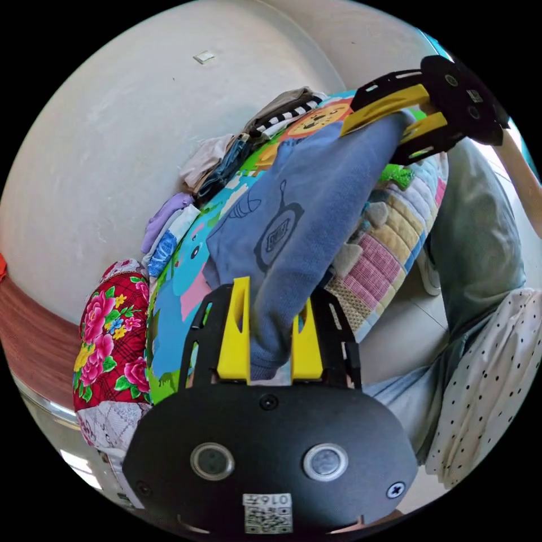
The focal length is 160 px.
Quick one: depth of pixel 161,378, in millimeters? Roughly 307 mm.
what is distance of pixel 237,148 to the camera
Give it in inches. Roughly 21.3 in.
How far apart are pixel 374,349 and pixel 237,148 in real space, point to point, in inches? Roughly 41.8 in.
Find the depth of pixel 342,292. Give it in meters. Roughly 0.193 m.
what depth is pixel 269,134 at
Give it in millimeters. Roughly 515 mm.
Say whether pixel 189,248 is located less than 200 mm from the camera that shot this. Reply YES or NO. NO.
